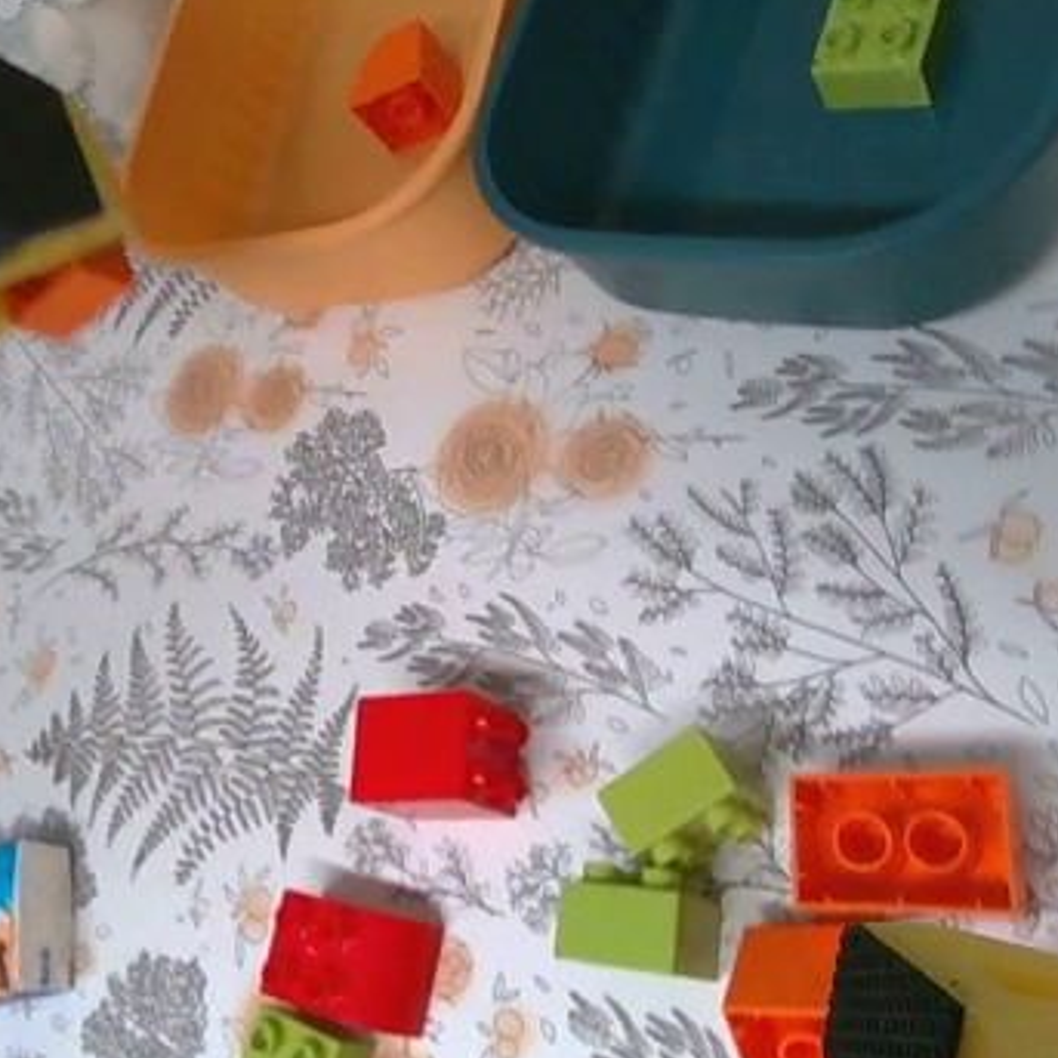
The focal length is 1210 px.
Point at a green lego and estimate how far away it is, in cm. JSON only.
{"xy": [877, 57], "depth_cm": 34.6}
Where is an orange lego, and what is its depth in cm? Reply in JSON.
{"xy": [883, 837], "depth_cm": 28.0}
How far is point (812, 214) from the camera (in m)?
0.36
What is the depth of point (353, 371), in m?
0.45
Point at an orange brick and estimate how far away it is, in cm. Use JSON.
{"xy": [781, 976], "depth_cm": 27.3}
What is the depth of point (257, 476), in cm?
46.0
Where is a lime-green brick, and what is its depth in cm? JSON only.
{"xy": [630, 920], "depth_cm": 29.2}
